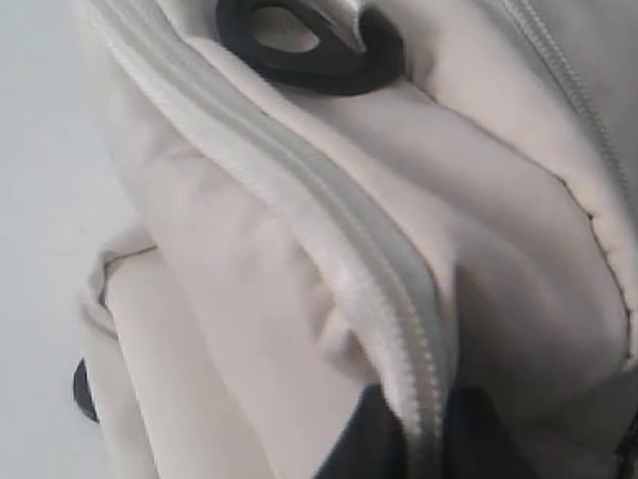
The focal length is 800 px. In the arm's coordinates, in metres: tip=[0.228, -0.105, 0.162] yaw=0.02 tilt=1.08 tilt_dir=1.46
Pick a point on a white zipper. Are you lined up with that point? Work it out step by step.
White zipper: pixel (345, 230)
Spot straight below the gripper: (426, 445)
Offset right in the picture ≈ -0.018 m
Offset up in the picture ≈ 0.021 m
Picture right, in the arm's axes = (cos(yaw), sin(yaw)) = (cos(0.02), sin(0.02)) = (1.000, 0.020)
Picture up, in the arm's axes = (-sin(yaw), cos(yaw)) = (-0.020, 1.000)
Move = offset right * picture right + offset up * picture up = -0.018 * (1.000, 0.020) + 0.021 * (-0.020, 1.000) = (-0.018, 0.021) m
Target = tip + move = (0.228, -0.105) + (-0.018, 0.021) = (0.210, -0.084) m
Distance to move = sqrt((-0.018)^2 + 0.021^2) = 0.028 m
Lined up (within 0.02 m)? 0.028 >= 0.02, so no
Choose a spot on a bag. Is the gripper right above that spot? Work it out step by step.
Bag: pixel (556, 132)
Spot straight below the gripper: (426, 445)
Offset right in the picture ≈ 0.020 m
Offset up in the picture ≈ 0.055 m
Picture right, in the arm's axes = (cos(yaw), sin(yaw)) = (cos(0.02), sin(0.02)) = (1.000, 0.020)
Picture up, in the arm's axes = (-sin(yaw), cos(yaw)) = (-0.020, 1.000)
Move = offset right * picture right + offset up * picture up = 0.020 * (1.000, 0.020) + 0.055 * (-0.020, 1.000) = (0.019, 0.055) m
Target = tip + move = (0.228, -0.105) + (0.019, 0.055) = (0.247, -0.050) m
Distance to move = sqrt(0.019^2 + 0.055^2) = 0.058 m
Lined up (within 0.02 m)? 0.058 >= 0.02, so no
